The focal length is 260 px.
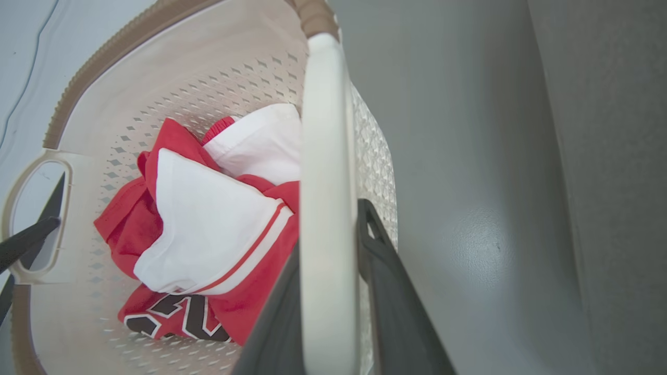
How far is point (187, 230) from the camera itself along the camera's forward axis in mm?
208

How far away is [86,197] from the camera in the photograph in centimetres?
21.9

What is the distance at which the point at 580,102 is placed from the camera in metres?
0.196

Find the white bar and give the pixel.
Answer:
(323, 130)

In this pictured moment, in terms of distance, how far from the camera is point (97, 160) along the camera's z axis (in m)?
0.220

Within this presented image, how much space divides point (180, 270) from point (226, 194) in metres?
0.079

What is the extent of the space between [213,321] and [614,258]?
1.019ft

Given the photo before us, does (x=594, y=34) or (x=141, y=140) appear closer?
(x=594, y=34)

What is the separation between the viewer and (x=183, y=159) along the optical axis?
8.03 inches

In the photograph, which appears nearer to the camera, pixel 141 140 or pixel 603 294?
pixel 603 294

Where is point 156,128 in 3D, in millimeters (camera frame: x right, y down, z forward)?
(-164, -52, 231)

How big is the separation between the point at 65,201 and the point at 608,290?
1.385 ft

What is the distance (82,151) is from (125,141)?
0.034 metres

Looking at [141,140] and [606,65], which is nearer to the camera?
[606,65]

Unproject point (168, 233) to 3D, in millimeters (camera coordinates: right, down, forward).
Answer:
(-140, 40, 212)

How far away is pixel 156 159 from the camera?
20.7 centimetres

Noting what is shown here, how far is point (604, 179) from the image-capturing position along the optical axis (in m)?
0.167

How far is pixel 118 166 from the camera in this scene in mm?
233
